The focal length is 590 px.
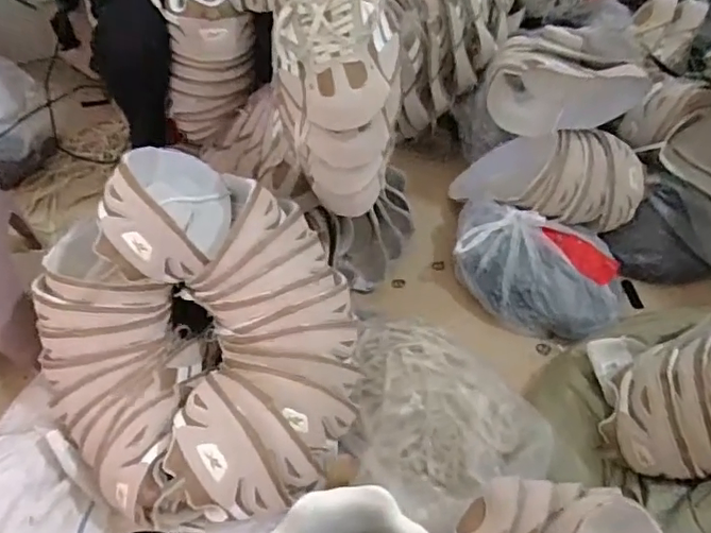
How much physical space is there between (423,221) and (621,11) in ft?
1.969

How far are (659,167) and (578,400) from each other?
0.457m

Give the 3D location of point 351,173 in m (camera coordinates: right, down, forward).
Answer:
(-0.006, -0.123, 0.783)

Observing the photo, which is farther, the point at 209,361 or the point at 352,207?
the point at 352,207

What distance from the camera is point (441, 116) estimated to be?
3.909ft

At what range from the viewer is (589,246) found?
92.0 cm

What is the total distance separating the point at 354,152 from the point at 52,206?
2.103 ft

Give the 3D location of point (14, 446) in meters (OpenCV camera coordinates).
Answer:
(-0.407, 0.215, 0.705)

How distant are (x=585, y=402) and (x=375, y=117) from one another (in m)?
0.441

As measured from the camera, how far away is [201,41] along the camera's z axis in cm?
81.7

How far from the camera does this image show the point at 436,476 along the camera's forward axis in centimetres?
74.7

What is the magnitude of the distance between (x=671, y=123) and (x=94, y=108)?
1.138m

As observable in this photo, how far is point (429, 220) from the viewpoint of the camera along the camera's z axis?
1.091 metres

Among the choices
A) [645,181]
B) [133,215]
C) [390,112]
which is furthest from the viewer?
[645,181]

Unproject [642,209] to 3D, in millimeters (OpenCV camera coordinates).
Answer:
(476, -94, 981)

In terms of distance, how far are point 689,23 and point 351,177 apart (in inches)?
25.84

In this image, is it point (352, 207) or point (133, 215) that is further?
point (352, 207)

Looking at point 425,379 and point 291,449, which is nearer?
point 291,449

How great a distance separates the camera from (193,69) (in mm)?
855

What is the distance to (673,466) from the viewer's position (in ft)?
2.111

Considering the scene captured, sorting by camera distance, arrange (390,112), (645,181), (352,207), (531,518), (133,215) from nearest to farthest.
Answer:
(531,518), (133,215), (390,112), (352,207), (645,181)

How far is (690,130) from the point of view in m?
1.063

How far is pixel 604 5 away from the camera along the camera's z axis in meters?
1.259
